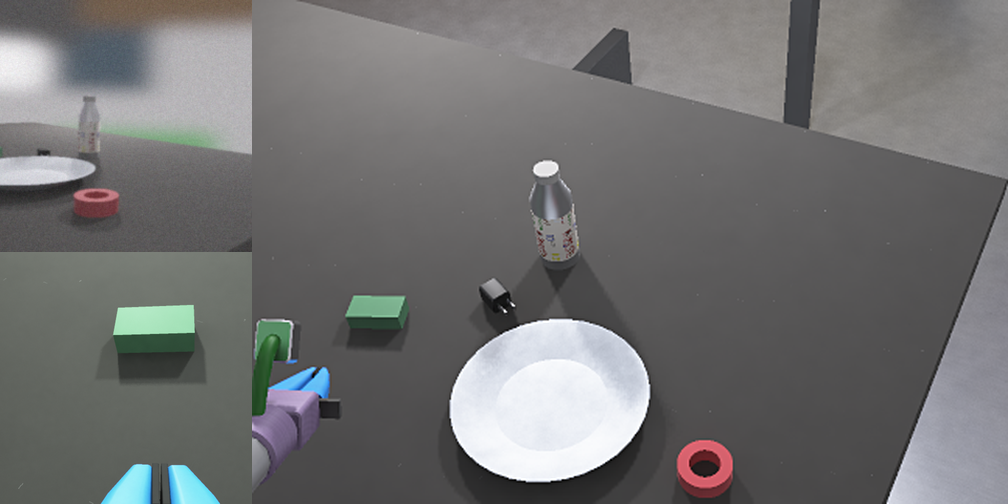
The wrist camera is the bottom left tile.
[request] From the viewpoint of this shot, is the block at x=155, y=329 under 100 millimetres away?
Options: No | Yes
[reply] No
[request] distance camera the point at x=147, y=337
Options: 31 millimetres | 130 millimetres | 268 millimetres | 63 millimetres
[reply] 268 millimetres
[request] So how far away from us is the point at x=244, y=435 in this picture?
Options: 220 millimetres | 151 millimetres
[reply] 220 millimetres
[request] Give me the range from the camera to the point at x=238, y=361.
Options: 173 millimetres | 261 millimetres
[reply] 261 millimetres
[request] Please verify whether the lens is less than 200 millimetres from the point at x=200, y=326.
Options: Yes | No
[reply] No
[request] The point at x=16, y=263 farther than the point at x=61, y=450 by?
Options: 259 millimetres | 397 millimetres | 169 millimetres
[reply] 169 millimetres
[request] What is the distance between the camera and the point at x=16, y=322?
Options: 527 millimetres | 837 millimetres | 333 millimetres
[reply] 333 millimetres
